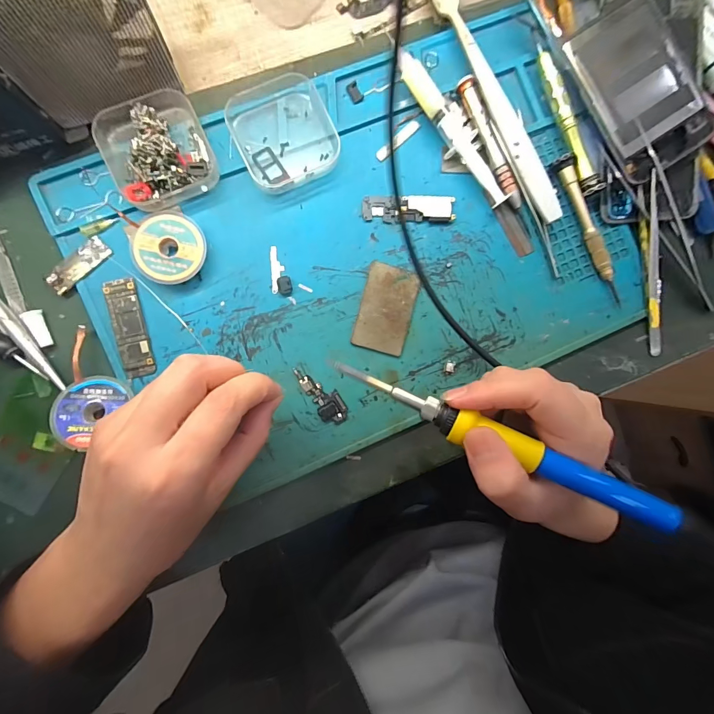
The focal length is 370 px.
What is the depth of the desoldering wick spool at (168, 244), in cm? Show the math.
Edge pixels: (130, 249), (207, 249)
True size ≈ 5.0 cm
Apparent size = 207 - 130 = 77 px
Distance = focal length · true size / apparent size = 370 · 5.0 / 77 = 24.0 cm
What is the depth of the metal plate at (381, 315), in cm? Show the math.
Edge pixels: (399, 267), (376, 352)
True size ≈ 6.2 cm
Apparent size = √((399 - 376)² + (352 - 267)²) = 88 px
Distance = focal length · true size / apparent size = 370 · 6.2 / 88 = 26.1 cm
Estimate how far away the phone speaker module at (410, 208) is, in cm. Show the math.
Edge pixels: (361, 209), (453, 209)
True size ≈ 6.5 cm
Apparent size = 453 - 361 = 92 px
Distance = focal length · true size / apparent size = 370 · 6.5 / 92 = 26.1 cm
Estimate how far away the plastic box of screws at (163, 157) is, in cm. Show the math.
Edge pixels: (133, 99), (177, 203)
True size ≈ 7.2 cm
Apparent size = √((177 - 133)² + (203 - 99)²) = 113 px
Distance = focal length · true size / apparent size = 370 · 7.2 / 113 = 23.6 cm
